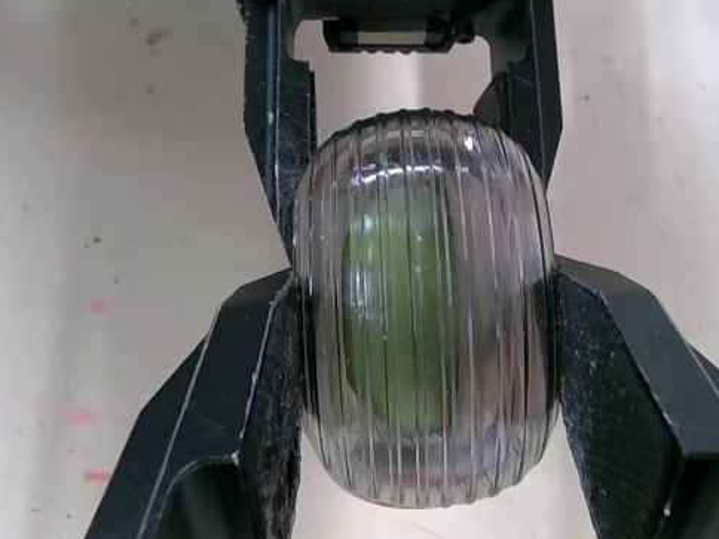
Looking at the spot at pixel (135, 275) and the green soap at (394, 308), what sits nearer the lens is the green soap at (394, 308).
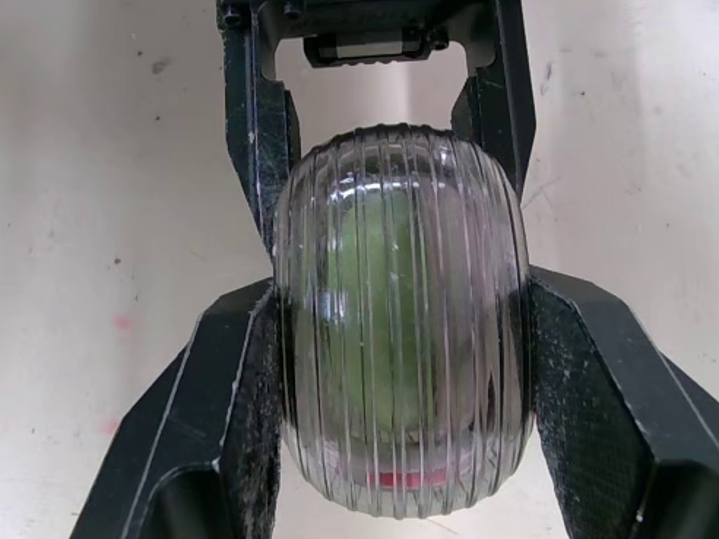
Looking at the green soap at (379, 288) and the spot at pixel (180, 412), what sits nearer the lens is the spot at pixel (180, 412).
